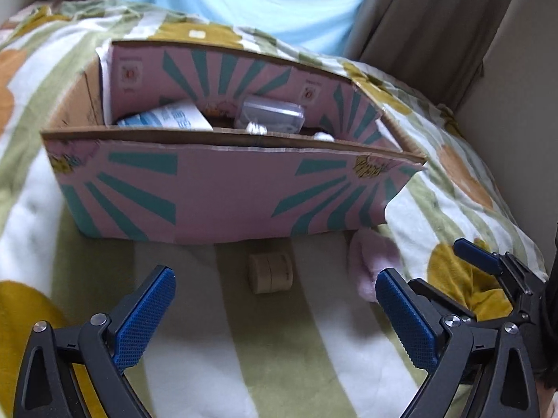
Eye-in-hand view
- If this photo were flipped vertically, which side of the blue-and-white packet at [165, 118] would the wooden roll at [270, 275] appear on, right or left?
= right
- Suppose I rotate this shot 90° clockwise to make it portrait. Will the wooden roll at [270, 275] sit lower or higher in the frame than the blue-and-white packet at [165, 118]?
= lower
